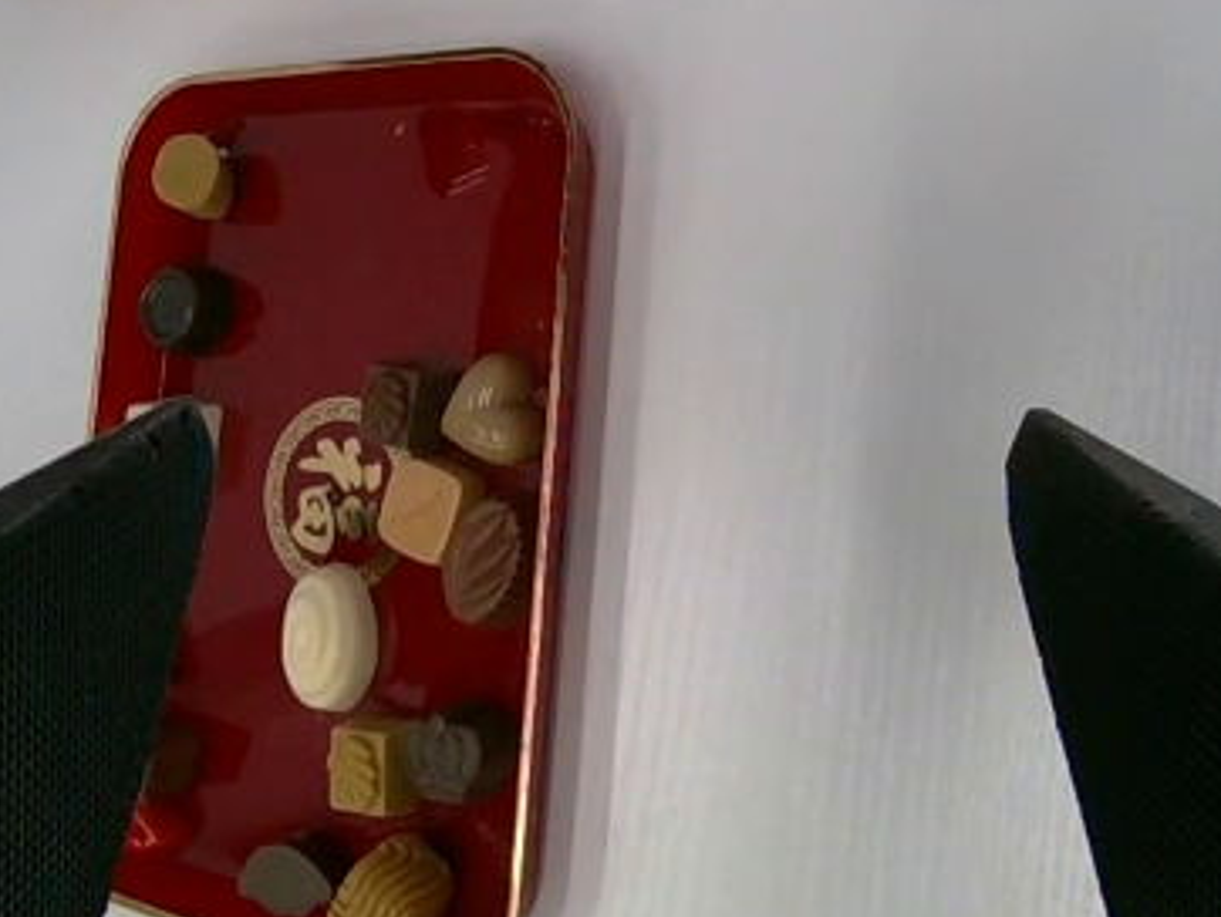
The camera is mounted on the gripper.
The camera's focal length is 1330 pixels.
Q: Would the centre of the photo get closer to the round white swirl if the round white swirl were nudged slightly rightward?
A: yes
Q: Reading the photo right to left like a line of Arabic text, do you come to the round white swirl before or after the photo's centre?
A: after
